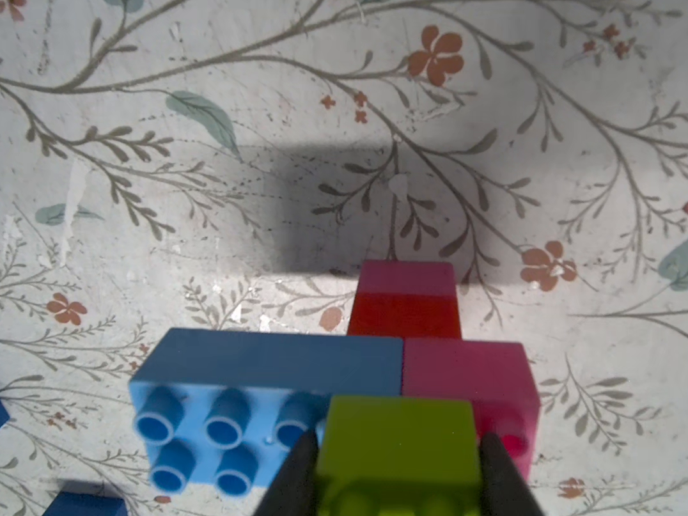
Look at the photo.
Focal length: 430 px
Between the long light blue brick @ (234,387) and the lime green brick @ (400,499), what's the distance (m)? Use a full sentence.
The straight-line distance between the long light blue brick @ (234,387) and the lime green brick @ (400,499) is 0.046 meters.
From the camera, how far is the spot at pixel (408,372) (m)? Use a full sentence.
The spot at pixel (408,372) is at a depth of 0.107 meters.
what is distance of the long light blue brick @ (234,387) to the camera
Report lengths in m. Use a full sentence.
The camera is separated from the long light blue brick @ (234,387) by 0.108 meters.
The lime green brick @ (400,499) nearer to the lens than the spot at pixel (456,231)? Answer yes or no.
yes
